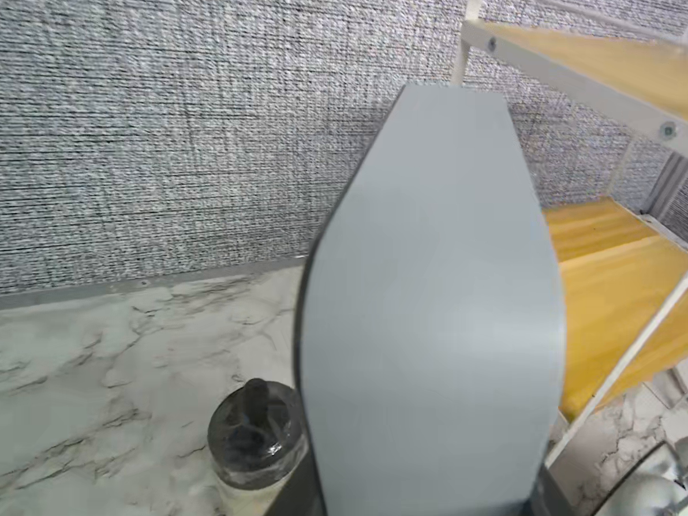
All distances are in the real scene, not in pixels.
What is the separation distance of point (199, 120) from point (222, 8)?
0.114 meters

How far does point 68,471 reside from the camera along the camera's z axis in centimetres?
36.0

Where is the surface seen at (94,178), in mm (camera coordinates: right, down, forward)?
(-265, -83, 478)

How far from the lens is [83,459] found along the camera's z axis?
14.45 inches

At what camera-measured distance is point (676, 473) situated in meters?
0.245

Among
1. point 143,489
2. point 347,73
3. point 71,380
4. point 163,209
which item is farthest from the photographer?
point 163,209

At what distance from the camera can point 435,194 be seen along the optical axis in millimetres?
70

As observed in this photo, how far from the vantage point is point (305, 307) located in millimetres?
62

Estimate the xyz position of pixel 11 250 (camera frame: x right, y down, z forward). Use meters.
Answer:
(-0.354, -0.010, 0.497)

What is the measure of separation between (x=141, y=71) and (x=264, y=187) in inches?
6.70

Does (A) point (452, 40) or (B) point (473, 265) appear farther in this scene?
(A) point (452, 40)

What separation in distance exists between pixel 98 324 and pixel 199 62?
0.923ft

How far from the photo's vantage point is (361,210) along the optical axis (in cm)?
6.7

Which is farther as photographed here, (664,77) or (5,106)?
(5,106)

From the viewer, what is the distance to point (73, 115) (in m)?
0.439

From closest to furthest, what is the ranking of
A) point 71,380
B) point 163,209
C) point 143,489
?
point 143,489 < point 71,380 < point 163,209

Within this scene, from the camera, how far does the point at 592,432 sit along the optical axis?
38.5cm

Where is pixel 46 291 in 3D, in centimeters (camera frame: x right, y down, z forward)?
(-31.7, 3.2, 49.4)

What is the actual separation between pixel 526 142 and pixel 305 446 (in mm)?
554

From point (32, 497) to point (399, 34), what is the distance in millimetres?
532

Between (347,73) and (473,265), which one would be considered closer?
(473,265)

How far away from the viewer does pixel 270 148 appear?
505 mm

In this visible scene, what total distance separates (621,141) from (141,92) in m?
0.769
